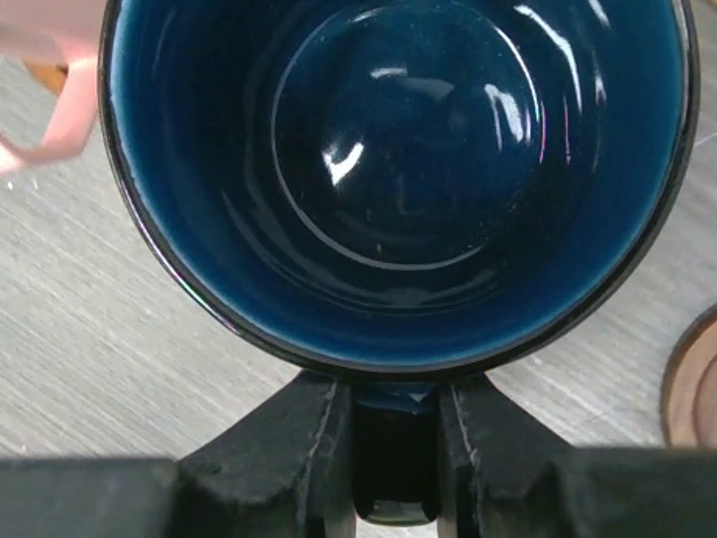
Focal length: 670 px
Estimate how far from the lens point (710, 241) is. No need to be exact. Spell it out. Twenty-three centimetres
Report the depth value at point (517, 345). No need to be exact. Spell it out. Ten centimetres
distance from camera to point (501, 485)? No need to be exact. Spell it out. Seven centimetres
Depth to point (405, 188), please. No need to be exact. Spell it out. Fourteen centimetres
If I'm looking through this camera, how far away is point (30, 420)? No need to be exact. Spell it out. Thirty centimetres
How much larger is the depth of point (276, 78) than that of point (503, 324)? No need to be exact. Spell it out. Three centimetres
